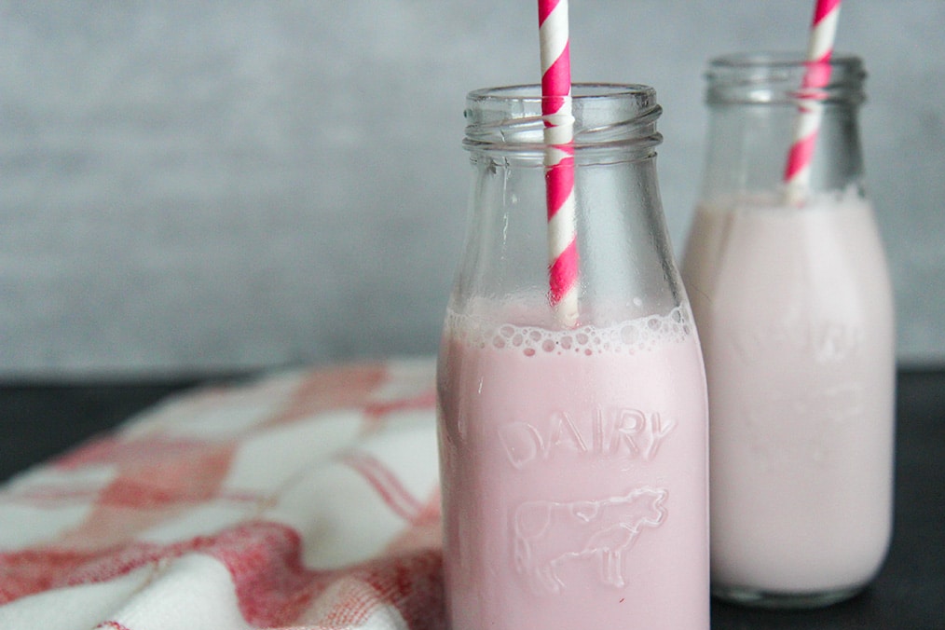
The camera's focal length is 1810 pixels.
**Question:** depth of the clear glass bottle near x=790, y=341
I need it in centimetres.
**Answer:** 46.2 cm

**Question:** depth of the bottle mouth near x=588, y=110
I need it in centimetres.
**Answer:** 38.6 cm

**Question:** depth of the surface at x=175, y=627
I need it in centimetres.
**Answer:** 43.5 cm

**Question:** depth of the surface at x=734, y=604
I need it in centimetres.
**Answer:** 48.5 cm

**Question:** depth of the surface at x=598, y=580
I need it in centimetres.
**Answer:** 39.6 cm

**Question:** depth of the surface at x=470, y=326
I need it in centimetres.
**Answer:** 39.9 cm

